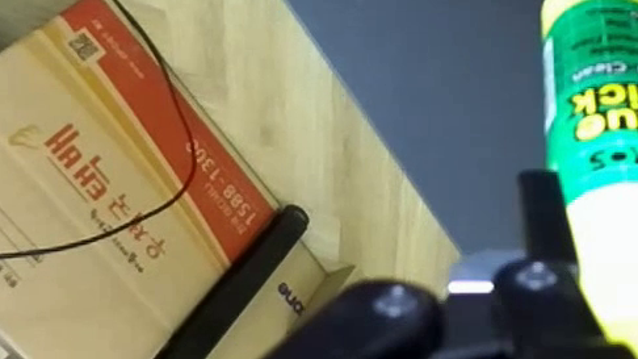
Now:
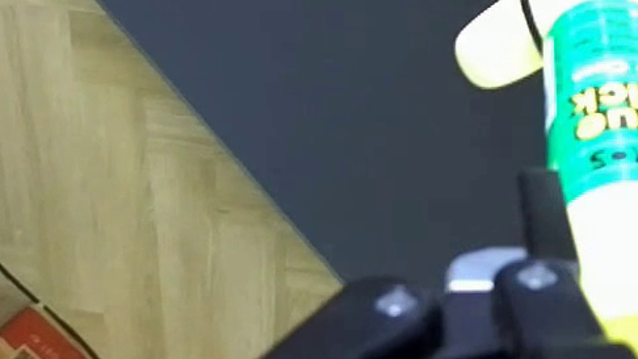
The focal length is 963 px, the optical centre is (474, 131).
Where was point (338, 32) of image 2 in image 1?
out of view
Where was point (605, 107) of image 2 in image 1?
moved
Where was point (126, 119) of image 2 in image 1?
out of view
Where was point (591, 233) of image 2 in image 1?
moved
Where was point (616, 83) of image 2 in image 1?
moved
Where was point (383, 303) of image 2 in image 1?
on the gripper
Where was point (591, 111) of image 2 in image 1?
moved
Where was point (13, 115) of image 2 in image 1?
out of view
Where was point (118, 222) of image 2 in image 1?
out of view
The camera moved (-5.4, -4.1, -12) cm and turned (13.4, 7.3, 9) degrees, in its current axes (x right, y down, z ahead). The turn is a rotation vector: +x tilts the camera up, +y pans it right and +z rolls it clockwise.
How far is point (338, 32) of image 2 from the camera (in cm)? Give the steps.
Same point in image 1: out of view, so can't triangulate
Depth by eye ≈ 35.5 cm
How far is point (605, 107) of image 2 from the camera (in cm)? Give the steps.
Same point in image 1: it moved, so can't triangulate
Depth by eye ≈ 18.5 cm
